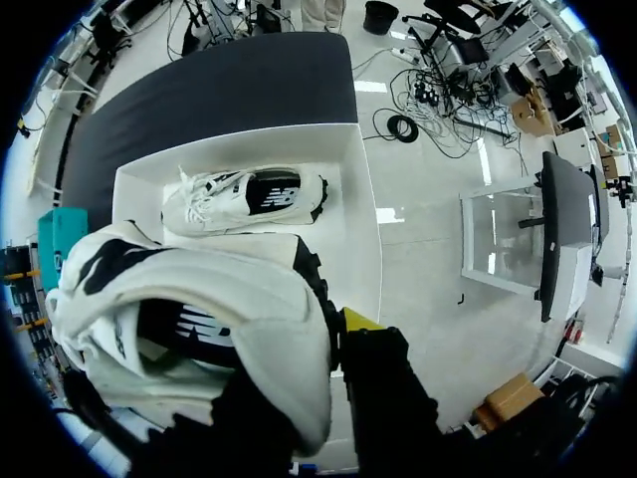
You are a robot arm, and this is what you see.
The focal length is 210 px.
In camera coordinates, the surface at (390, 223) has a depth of 114.2 cm.
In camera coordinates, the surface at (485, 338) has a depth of 120.6 cm.
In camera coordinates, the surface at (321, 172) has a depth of 35.0 cm.
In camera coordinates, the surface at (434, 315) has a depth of 116.8 cm.
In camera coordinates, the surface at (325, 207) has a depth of 35.1 cm.
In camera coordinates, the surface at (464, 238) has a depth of 115.2 cm.
